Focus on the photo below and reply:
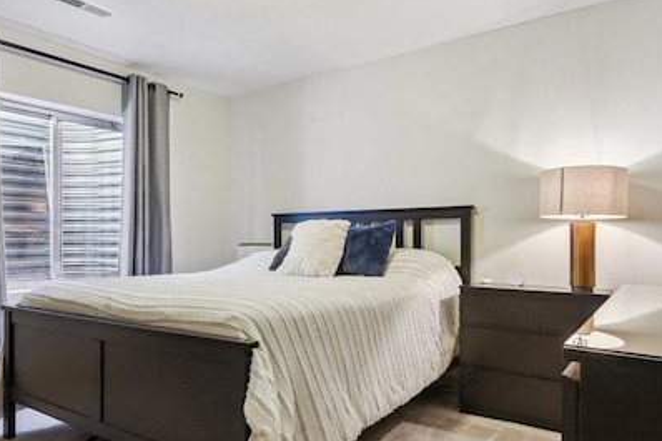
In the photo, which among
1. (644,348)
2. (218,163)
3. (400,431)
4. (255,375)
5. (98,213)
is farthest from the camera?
(218,163)

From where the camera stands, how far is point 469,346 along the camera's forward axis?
273cm

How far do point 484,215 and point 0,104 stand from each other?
10.8 feet

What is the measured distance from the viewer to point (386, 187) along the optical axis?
367 cm

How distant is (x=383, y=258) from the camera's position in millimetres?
2976

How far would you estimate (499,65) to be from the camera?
3258 mm

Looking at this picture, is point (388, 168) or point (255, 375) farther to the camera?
point (388, 168)

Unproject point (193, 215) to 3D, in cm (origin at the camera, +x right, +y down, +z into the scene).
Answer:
(-124, -4, 425)

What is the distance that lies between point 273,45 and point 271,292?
2.06m

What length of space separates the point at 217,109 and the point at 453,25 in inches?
90.5

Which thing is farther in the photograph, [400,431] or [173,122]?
[173,122]

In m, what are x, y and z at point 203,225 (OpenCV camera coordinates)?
(-1.18, 0.05, 4.35)

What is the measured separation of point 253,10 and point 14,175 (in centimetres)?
197

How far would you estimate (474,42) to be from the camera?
336 centimetres

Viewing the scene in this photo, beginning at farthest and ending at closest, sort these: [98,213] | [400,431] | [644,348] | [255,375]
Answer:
[98,213] → [400,431] → [255,375] → [644,348]

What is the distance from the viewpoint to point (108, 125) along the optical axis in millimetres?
3716

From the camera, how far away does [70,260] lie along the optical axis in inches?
137

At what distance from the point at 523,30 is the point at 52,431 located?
3.56 m

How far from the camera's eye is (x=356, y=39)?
3351 millimetres

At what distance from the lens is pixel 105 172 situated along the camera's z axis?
3654 mm

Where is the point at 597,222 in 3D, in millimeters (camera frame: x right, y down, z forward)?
(1523, 17, 2901)

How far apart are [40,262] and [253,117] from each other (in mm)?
2179

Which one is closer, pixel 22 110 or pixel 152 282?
pixel 152 282
